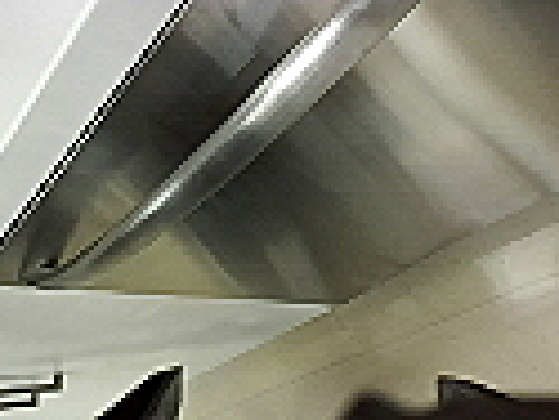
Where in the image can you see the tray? tray not visible
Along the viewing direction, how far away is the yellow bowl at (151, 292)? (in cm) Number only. not visible
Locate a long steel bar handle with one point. (225, 145)
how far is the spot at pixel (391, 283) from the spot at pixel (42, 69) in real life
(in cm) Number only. 87.1
